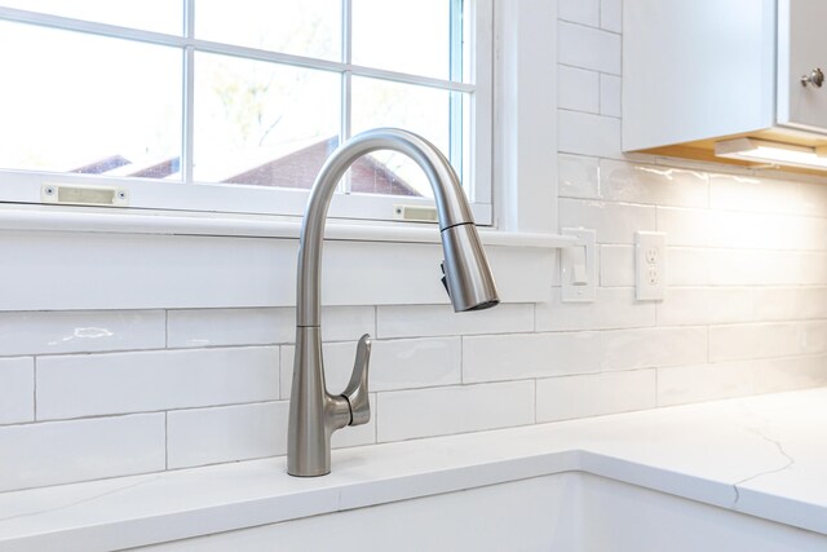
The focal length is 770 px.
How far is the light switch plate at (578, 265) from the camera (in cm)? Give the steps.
Opposite edges: (578, 227), (578, 302)
True size ≈ 13.5 cm
Size in the image = 302 − 227 = 75 px
Distance from the camera = focal length × true size ÷ size in the image = 770 × 13.5 ÷ 75 = 138.6 cm
